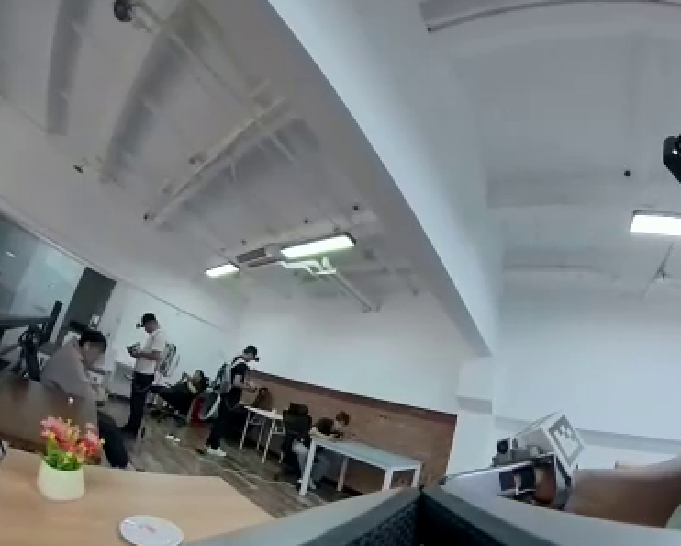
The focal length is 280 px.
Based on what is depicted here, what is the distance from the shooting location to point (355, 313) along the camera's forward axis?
4.549m

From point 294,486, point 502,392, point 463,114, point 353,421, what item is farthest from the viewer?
point 353,421

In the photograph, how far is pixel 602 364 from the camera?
193.1 cm

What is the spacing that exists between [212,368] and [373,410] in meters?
4.431

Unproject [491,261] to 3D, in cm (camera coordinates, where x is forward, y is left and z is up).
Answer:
(258.7, -151.2, 17.1)

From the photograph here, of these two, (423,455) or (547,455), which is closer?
(547,455)

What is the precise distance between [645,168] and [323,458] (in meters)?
4.734

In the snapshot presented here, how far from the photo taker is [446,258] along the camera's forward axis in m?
1.676

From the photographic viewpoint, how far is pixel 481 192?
229.7cm

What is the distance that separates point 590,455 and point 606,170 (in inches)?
109.02

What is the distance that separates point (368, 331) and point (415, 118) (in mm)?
3226

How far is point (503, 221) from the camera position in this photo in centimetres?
255.8

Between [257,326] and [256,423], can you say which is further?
[257,326]

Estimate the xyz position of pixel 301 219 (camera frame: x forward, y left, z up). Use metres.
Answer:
(4.045, 0.541, 0.743)

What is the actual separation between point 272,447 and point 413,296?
3443mm

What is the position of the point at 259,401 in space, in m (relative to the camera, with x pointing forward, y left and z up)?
(5.052, 1.666, -2.391)

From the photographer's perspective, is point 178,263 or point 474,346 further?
point 178,263

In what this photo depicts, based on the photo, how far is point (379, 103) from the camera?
1216 mm

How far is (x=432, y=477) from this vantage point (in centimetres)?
254.7

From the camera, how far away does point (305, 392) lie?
14.553ft

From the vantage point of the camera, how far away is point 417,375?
3.311m

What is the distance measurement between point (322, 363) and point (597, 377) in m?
3.927

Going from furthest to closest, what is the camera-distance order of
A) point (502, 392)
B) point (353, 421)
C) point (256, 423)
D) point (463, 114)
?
point (256, 423) → point (353, 421) → point (502, 392) → point (463, 114)
